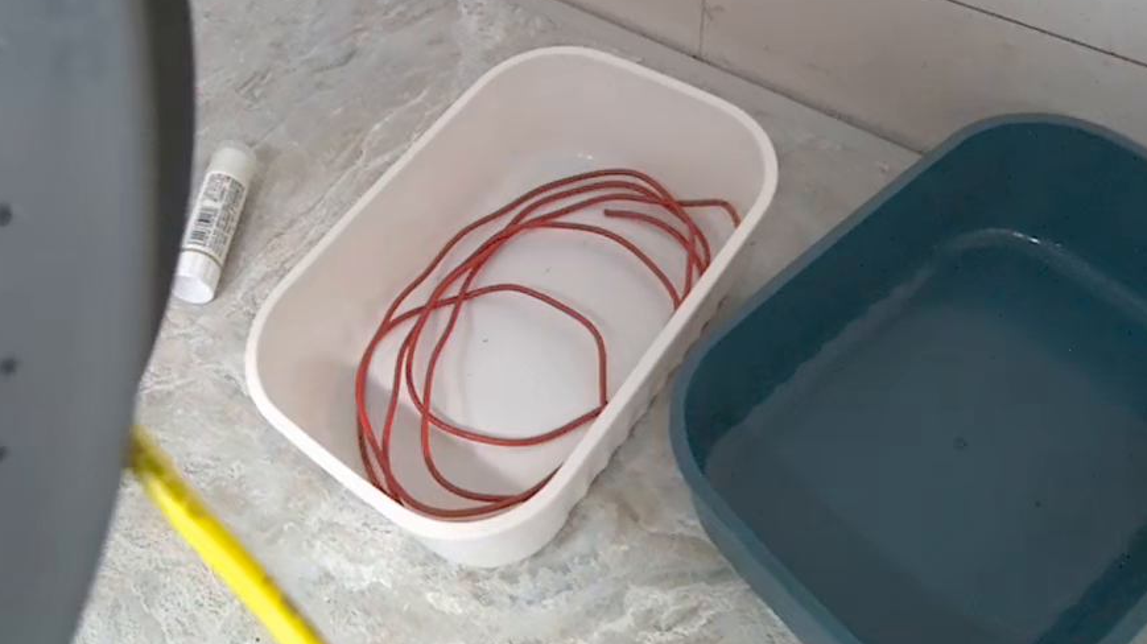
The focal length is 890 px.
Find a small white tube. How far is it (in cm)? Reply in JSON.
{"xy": [229, 170], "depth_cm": 51.8}
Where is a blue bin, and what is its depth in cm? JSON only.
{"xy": [994, 412], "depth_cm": 39.0}
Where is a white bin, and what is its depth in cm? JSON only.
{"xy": [562, 110], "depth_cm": 48.7}
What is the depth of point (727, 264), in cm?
38.3
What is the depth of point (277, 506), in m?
0.421
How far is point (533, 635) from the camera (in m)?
0.371
